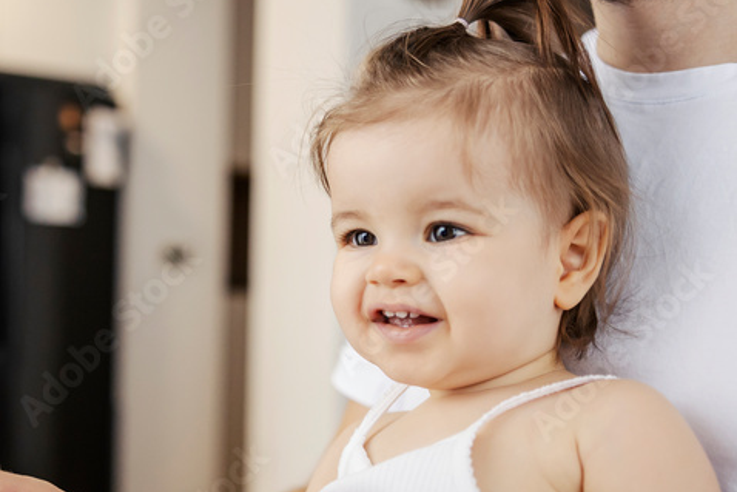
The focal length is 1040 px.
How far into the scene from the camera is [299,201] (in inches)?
142

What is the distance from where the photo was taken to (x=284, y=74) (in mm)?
3722

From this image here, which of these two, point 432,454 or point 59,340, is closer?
point 432,454

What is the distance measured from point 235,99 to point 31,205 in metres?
1.43

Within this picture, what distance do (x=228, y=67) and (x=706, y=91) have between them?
4.49 meters

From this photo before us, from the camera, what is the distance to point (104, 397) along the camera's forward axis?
4.47 meters

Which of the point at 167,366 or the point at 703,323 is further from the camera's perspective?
the point at 167,366

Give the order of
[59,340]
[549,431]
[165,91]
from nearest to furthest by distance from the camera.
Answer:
[549,431] < [59,340] < [165,91]

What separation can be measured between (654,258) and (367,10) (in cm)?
269

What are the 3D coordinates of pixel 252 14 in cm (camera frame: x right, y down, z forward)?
(-61, -120, 551)

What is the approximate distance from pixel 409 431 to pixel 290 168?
2.74 metres

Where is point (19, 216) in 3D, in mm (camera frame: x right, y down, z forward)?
(-1432, -124, 4181)

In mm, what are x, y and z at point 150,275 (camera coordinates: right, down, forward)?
(-1044, 139, 4920)

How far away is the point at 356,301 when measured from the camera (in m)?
0.87

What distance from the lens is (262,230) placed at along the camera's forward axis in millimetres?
3793

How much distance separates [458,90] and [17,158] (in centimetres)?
363

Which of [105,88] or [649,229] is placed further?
[105,88]

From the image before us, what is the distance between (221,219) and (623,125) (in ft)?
13.9

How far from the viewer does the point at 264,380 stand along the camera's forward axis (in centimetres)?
378

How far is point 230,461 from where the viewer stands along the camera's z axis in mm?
5137

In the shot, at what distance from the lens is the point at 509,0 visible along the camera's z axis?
1080 millimetres

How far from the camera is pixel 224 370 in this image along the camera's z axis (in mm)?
5164

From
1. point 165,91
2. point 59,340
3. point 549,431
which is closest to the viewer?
point 549,431
